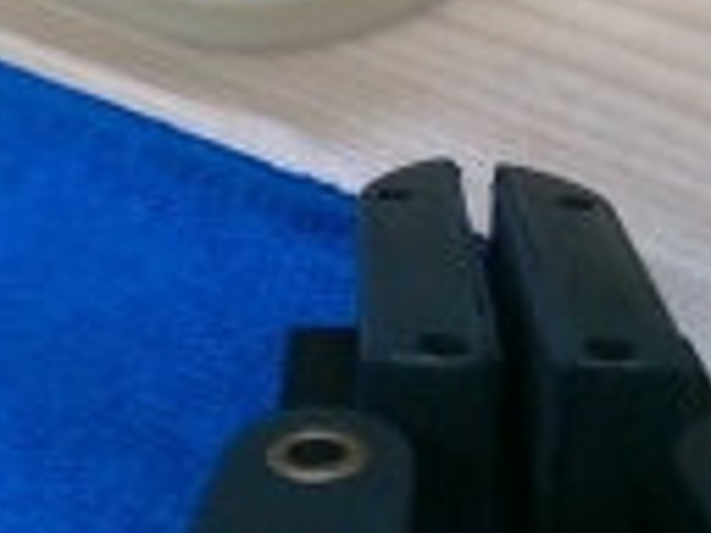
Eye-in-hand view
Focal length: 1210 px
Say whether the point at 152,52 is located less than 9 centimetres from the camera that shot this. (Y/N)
N.

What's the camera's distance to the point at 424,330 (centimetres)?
8.0 centimetres.

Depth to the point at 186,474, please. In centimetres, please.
10.9 centimetres.

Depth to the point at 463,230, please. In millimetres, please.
94 millimetres.

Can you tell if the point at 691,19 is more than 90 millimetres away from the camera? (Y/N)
Y.

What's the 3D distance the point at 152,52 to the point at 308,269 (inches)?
1.7 inches.

